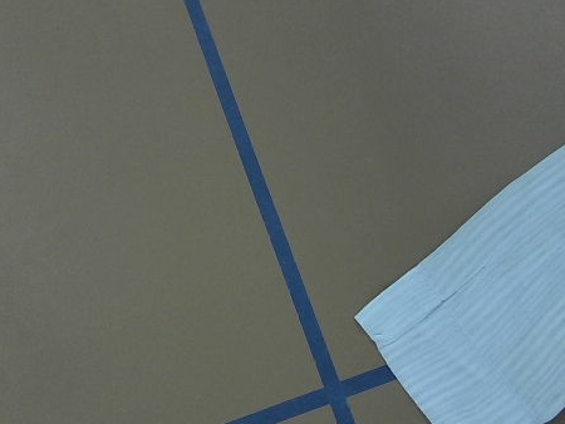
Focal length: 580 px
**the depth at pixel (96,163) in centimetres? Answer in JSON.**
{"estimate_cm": 38.6}

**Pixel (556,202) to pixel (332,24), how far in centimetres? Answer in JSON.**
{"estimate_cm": 18.4}

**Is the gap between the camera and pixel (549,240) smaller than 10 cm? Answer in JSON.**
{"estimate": false}

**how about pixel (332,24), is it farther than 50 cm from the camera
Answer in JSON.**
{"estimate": false}

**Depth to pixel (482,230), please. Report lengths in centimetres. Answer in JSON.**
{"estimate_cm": 35.3}

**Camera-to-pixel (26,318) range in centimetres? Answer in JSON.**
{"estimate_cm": 36.4}

